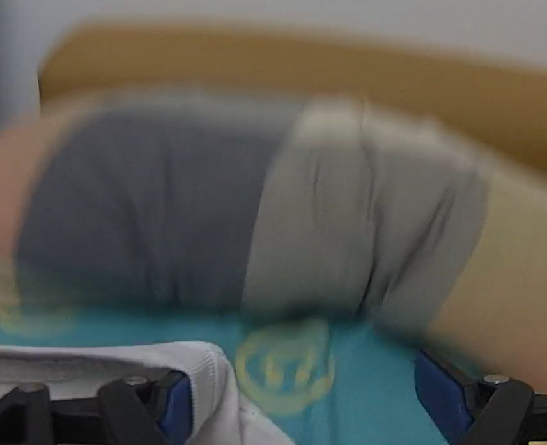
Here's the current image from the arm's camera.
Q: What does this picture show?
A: A blurry close view of a bed with bunched-up striped bedding on a teal surface with yellow smiley-like prints, a tan headboard behind it, and a pale cloth by the gripper's left finger.
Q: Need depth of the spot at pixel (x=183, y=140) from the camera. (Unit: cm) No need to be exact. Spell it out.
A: thirty-two centimetres
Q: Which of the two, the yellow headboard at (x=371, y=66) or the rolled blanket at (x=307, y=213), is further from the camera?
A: the yellow headboard
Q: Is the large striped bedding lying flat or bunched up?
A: Bunched up
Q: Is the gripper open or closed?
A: The gripper is open, with its two fingers wide apart.
